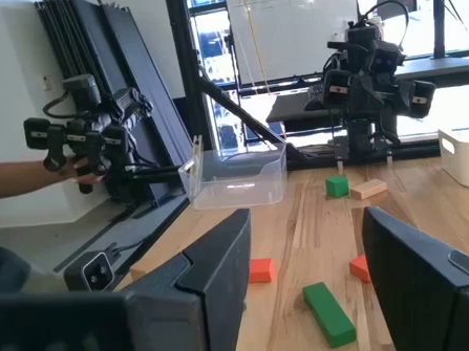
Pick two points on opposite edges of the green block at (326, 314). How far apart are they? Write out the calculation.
Real size: about 2.6 cm
Edge pixels: (317, 320), (340, 308)
Size in pixels = sqrt((340 - 317)^2 + (320 - 308)^2) = 26 px
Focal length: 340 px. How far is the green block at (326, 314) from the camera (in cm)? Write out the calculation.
Distance from the camera = focal length * real size / size in pixels = 340 * 2.6 / 26 = 34.0 cm
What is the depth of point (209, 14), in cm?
321.6
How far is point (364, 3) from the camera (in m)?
2.992
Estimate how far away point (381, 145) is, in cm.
77.4
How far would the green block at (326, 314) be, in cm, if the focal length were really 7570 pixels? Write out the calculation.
Distance from the camera = focal length * real size / size in pixels = 7570 * 2.6 / 26 = 757.0 cm
